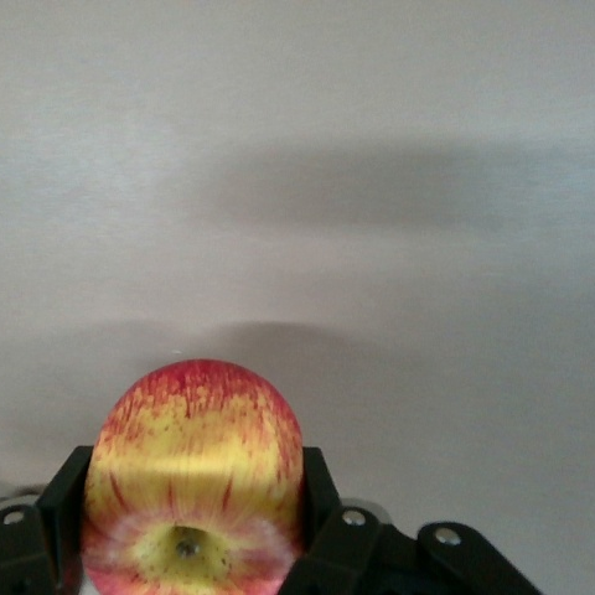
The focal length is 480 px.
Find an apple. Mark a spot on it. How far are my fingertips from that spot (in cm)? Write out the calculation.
Where the fingertips would meet: pixel (196, 484), depth ~ 16.4 cm
Apple: pixel (193, 482), depth ~ 11.7 cm
Forward = object depth - fingertip depth = 11.7 - 16.4 = -4.7 cm
Right of the fingertips ~ 0.2 cm
Down from the fingertips ~ -1.8 cm
Distance = sqrt(forward**2 + right**2 + down**2) = sqrt((-4.7)**2 + 0.2**2 + (-1.8)**2) = 5.0 cm
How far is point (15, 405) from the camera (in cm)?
23.0
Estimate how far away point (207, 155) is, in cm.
19.6
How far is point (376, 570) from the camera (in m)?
0.099
